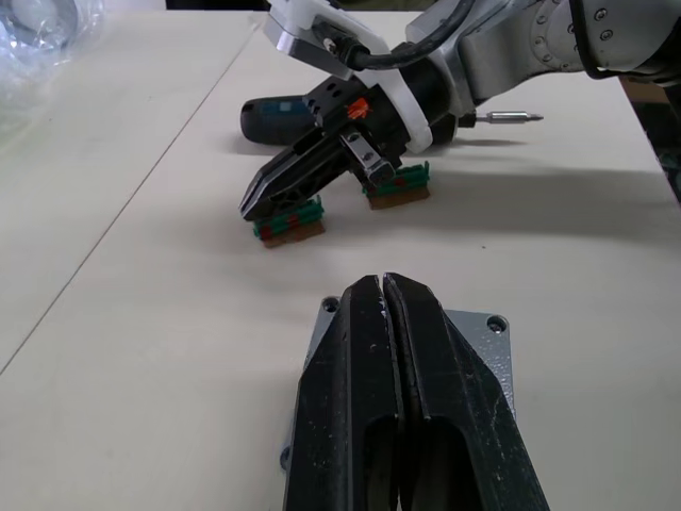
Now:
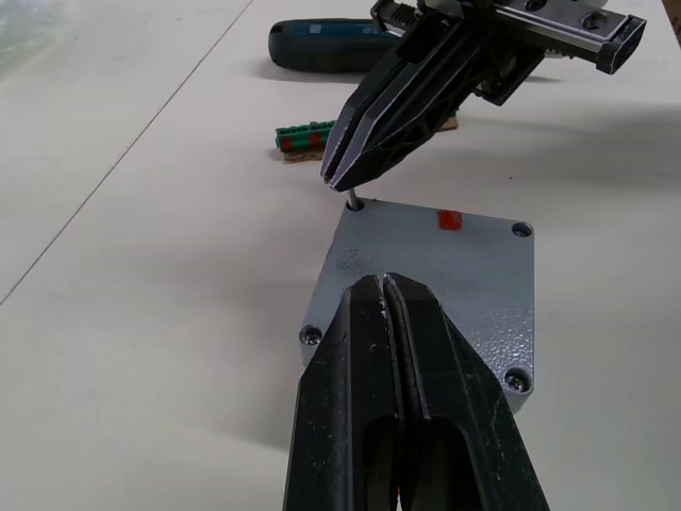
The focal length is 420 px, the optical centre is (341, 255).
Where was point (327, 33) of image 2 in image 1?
[296, 110]
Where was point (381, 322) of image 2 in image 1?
on the gripper
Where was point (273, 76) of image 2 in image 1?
[247, 151]
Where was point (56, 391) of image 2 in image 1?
out of view
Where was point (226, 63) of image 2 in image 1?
[199, 139]
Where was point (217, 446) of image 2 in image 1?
out of view
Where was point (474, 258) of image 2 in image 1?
hidden
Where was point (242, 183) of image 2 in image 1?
[219, 267]
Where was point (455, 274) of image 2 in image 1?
hidden
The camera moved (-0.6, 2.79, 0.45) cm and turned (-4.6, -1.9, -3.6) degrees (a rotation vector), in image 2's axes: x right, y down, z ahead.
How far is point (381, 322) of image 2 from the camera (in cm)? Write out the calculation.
Same point in image 1: it moves with the camera, so can't triangulate
Depth by eye ≈ 7.2 cm
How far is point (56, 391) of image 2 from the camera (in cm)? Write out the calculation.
Same point in image 1: out of view, so can't triangulate
Depth by eye ≈ 19.3 cm
